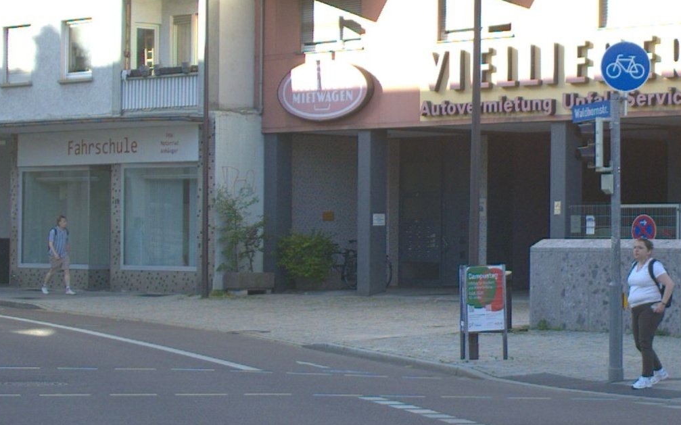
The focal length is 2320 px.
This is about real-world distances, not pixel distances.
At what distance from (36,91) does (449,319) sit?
1559cm

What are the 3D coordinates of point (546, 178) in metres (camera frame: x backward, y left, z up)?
(-52.44, -4.68, 0.76)

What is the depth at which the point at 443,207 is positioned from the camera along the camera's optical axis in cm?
5325

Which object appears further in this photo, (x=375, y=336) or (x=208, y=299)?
(x=208, y=299)

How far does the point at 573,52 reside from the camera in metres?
45.3

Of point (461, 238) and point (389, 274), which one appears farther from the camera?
point (461, 238)

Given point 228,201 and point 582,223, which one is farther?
point 228,201

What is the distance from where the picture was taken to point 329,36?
167 ft

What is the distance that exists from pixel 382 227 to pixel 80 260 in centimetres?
793

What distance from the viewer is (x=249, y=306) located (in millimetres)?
51023

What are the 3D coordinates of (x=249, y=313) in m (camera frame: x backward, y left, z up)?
(-49.68, 1.95, -2.15)

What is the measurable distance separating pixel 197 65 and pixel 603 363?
23.5 meters

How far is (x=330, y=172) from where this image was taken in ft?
173

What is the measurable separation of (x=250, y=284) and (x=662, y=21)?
12109 millimetres

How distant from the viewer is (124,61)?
178ft

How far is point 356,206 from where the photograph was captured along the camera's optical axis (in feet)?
175

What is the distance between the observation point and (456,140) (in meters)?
47.7

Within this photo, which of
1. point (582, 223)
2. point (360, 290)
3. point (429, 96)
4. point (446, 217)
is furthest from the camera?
point (446, 217)

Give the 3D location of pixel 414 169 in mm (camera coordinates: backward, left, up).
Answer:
(-54167, -1734, 993)

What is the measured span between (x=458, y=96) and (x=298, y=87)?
5.20 meters

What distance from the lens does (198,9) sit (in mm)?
53258

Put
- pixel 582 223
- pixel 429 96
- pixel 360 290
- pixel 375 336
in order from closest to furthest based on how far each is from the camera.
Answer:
pixel 375 336
pixel 582 223
pixel 429 96
pixel 360 290

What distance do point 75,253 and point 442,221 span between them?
28.7 ft
